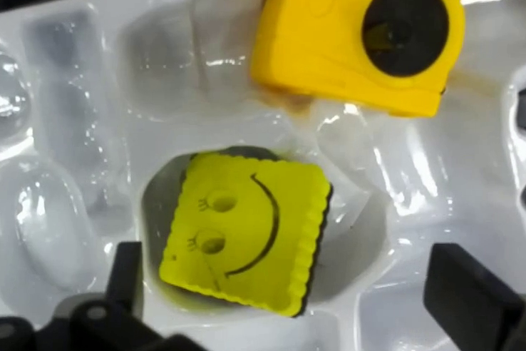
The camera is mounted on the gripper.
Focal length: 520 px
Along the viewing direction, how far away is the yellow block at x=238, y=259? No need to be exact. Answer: About 18 cm from the camera.
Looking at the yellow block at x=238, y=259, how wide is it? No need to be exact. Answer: I'd put it at 5 cm.
